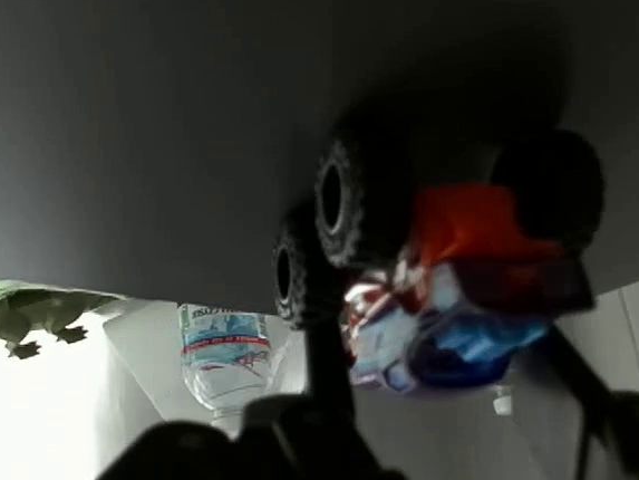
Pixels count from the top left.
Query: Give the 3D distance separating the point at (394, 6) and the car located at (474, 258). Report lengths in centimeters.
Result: ~4.2 cm
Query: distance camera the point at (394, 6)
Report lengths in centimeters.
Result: ~12.6 cm
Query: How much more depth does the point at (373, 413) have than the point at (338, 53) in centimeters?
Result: ~104.5 cm
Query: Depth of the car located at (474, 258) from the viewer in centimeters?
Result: ~13.5 cm
